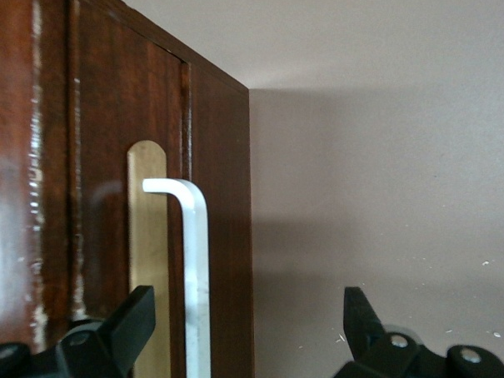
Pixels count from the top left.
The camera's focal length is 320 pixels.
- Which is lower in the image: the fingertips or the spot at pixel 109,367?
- In the image, the spot at pixel 109,367 appears lower than the fingertips.
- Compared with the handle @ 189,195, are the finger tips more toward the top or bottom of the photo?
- The finger tips are closer to the bottom edge than the handle @ 189,195.
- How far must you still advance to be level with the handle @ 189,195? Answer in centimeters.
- About 0.6 cm along the axis.
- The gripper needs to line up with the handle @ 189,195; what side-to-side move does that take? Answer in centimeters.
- Estimate: 3.0 cm to the left.
